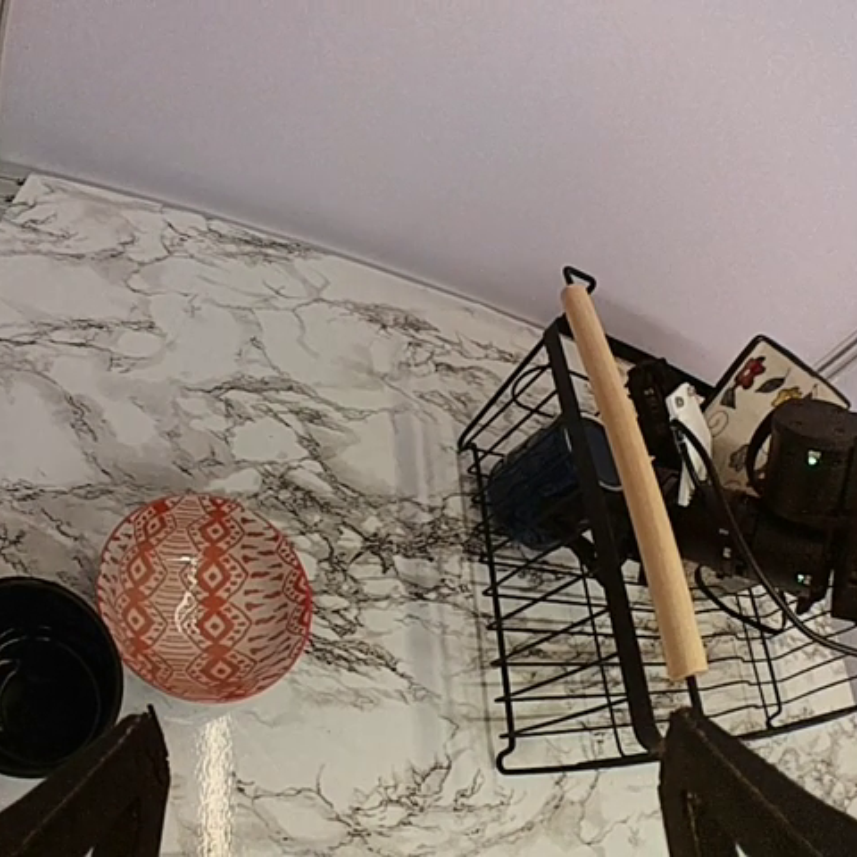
Starting at the wooden handle in the picture, which horizontal direction leads away from the mug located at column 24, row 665, left or right?

Right

Reading this image like a line of English text, which would you reach first, the mug or the wooden handle?

The mug

